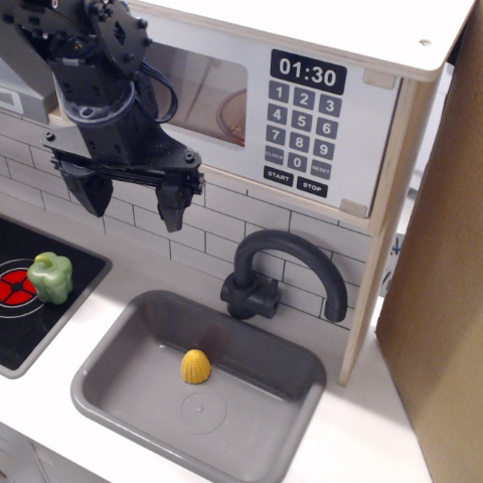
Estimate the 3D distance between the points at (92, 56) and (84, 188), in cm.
11.4
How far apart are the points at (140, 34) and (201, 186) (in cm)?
10.0
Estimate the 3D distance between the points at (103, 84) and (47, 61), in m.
0.033
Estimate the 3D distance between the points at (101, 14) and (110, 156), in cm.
10.1
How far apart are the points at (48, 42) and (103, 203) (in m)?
0.137
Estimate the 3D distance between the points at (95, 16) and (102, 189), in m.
0.164
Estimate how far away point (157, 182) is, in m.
0.379
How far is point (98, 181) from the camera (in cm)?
41.1
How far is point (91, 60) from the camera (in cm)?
29.7
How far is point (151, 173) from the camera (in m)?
0.380
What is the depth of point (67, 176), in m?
0.389
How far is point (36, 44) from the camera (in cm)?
30.2
